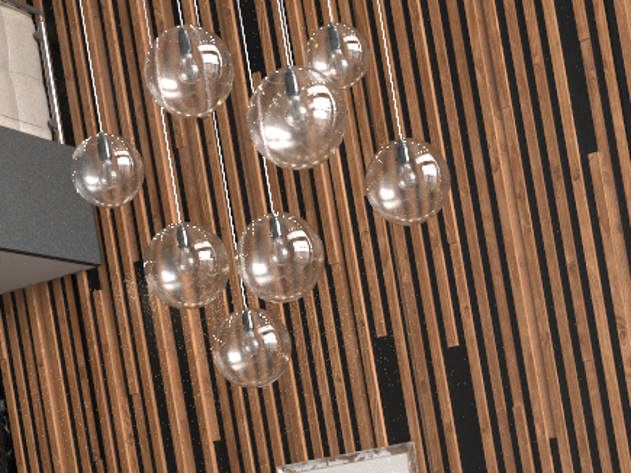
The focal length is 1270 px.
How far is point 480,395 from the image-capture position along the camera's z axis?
5659mm

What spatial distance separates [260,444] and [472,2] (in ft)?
7.32

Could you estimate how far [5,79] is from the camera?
6483mm

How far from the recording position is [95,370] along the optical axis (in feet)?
21.6

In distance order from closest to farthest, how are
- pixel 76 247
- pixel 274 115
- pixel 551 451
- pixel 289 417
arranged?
pixel 274 115 → pixel 551 451 → pixel 289 417 → pixel 76 247

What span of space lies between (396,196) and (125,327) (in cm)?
325

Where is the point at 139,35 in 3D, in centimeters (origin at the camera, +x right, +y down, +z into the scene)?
(-87, -97, 667)

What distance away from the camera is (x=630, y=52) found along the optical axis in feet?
18.2

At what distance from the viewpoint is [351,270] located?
19.7 ft

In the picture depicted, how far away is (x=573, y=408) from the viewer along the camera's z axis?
215 inches

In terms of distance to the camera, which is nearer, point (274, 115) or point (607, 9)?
point (274, 115)

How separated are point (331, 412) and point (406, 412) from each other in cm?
39

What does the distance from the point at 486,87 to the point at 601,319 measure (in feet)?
3.78

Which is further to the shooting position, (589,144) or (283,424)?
(283,424)

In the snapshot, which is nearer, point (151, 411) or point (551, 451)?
point (551, 451)

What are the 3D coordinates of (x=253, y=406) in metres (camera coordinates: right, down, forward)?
(-0.30, 0.82, 6.16)

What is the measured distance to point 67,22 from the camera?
693 cm

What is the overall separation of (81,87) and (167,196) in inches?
31.0

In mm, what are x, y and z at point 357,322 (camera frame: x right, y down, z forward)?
(196, 401, 5960)

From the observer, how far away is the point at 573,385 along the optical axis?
5.48 meters

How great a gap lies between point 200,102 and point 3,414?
4.09 m

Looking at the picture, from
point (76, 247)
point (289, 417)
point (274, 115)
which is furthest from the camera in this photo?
point (76, 247)

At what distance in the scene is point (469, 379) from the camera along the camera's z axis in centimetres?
571
